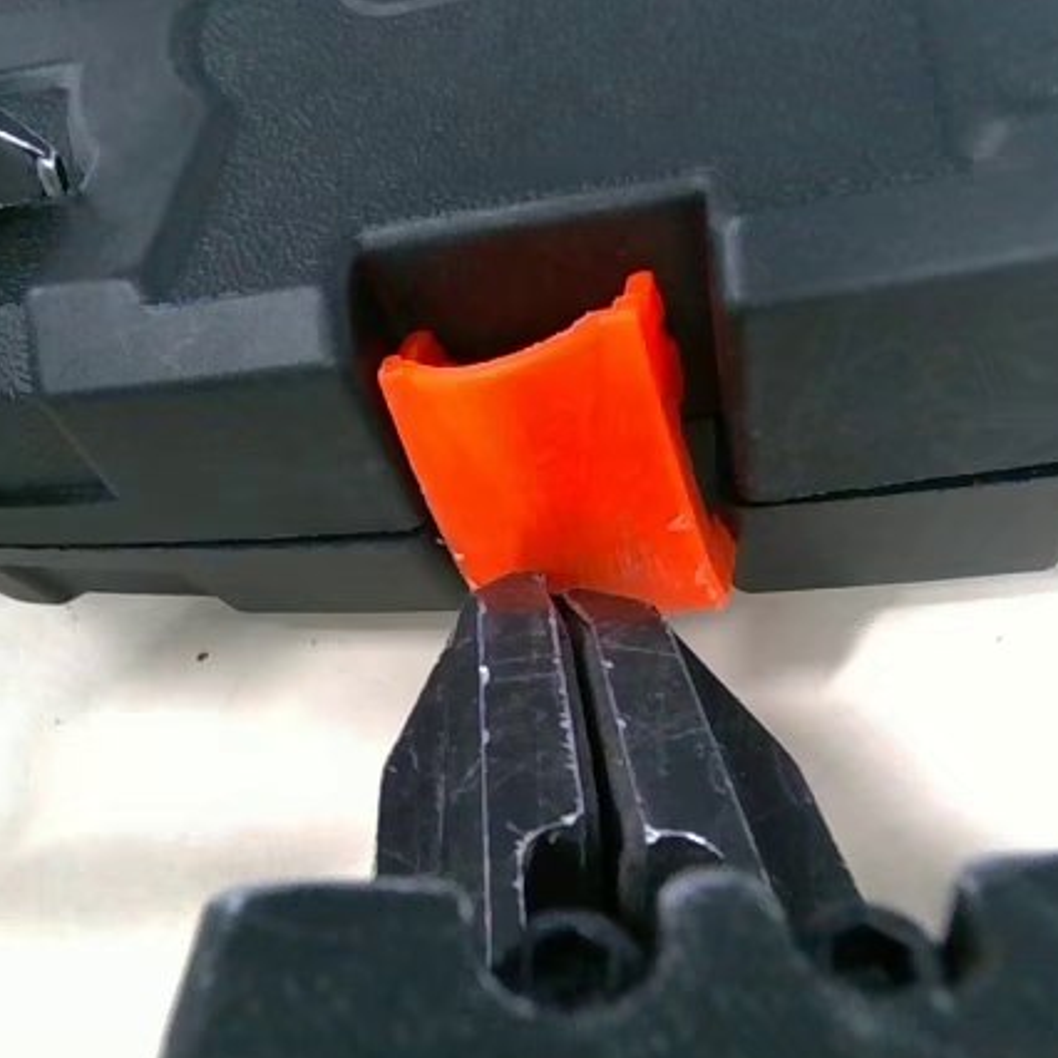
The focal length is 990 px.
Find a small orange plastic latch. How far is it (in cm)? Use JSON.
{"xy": [550, 458], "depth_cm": 9.8}
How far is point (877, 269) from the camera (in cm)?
8.3
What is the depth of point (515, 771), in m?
0.07
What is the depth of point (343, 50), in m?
0.12
